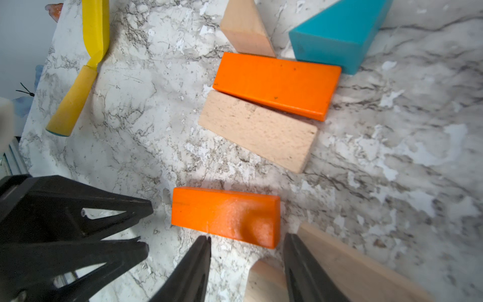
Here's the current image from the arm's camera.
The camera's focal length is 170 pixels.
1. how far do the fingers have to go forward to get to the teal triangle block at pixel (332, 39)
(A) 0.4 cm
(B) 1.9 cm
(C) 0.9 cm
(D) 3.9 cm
(D) 3.9 cm
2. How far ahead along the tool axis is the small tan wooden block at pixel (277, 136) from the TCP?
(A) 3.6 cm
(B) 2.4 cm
(A) 3.6 cm
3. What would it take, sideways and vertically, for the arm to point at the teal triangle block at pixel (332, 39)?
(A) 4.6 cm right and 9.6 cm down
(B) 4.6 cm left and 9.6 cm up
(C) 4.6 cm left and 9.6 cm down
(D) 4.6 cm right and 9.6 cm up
(D) 4.6 cm right and 9.6 cm up
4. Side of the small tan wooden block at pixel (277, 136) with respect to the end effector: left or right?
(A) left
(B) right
(B) right
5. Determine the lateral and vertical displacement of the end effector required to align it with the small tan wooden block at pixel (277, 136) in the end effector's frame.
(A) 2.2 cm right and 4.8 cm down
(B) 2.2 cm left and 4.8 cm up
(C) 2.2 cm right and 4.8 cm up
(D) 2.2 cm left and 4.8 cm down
(C) 2.2 cm right and 4.8 cm up
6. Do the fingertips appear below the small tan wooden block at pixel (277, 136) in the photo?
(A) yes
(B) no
(A) yes
